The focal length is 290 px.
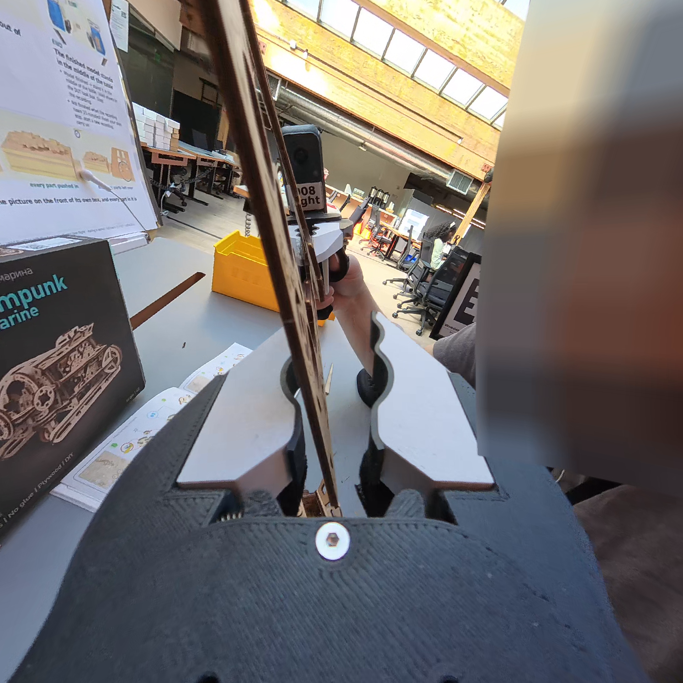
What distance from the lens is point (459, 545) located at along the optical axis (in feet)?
0.162

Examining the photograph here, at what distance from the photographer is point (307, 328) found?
9.2cm

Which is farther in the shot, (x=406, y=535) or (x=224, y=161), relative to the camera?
(x=224, y=161)

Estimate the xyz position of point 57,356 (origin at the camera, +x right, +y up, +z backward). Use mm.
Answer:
(-221, -12, -223)

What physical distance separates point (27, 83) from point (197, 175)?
5166mm

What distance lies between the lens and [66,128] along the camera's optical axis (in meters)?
0.284

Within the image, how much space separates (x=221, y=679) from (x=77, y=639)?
0.081 feet

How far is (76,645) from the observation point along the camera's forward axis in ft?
0.133

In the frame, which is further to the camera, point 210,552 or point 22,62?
point 22,62

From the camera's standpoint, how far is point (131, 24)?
4.641m

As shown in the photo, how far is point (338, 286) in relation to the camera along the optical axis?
389 mm

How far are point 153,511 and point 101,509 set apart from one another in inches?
0.46

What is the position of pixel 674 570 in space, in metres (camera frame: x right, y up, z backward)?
(0.314, -0.216, -0.270)

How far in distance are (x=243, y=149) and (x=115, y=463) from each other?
0.318 metres

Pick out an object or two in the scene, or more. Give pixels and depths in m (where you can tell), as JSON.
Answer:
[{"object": "big dark printed model box", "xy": [55, 369], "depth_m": 0.223}, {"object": "thin laser-cut plywood sheet", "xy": [266, 207], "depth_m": 0.060}, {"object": "grey tabletop", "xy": [173, 325], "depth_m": 0.482}, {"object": "open instruction booklet", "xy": [162, 417]}]

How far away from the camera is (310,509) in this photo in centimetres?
24.1

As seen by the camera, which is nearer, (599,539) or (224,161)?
(599,539)

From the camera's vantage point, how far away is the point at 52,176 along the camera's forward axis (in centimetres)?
27.2
